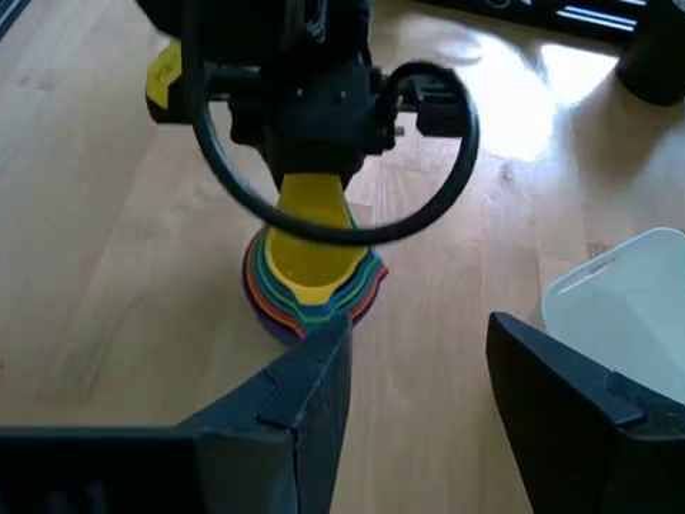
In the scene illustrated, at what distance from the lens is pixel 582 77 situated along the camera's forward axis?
0.479 m

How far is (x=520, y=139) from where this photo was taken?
0.428 meters

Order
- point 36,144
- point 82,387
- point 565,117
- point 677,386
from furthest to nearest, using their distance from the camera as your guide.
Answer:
point 565,117 → point 36,144 → point 677,386 → point 82,387

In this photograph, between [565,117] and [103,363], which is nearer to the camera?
[103,363]

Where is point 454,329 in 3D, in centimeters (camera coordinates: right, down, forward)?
(8.3, 5.3, 33.4)

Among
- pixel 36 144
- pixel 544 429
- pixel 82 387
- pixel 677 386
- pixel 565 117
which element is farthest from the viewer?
pixel 565 117

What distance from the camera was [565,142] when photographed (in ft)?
1.419

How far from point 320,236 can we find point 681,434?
0.131 meters

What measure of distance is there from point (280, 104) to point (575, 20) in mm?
455

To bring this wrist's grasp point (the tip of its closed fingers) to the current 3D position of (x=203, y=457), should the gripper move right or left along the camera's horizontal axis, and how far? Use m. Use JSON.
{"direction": "left", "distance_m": 0.030}

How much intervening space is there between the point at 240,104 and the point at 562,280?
21.2cm

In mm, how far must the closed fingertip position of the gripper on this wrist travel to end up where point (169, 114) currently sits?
212

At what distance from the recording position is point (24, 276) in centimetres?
32.9

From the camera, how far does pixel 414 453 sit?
0.959 feet

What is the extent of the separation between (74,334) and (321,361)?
0.954 ft

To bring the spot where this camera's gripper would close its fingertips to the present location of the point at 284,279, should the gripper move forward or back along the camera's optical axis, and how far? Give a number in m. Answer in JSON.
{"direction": "forward", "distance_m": 0.168}

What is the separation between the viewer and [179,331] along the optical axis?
0.319m

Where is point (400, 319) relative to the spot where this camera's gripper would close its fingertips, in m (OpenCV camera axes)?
(0.024, 0.025, 0.226)

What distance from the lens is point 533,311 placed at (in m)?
0.345

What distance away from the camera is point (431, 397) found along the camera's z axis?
309 mm

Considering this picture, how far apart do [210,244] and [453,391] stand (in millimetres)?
205

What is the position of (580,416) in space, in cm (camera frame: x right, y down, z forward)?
(3.4, 2.3, 6.3)

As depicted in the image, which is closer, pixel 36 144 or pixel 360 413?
pixel 360 413

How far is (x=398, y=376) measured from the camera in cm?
31.5

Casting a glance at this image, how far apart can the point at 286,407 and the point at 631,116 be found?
1.735ft

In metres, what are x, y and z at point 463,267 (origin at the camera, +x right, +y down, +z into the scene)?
(0.096, 0.008, 0.359)
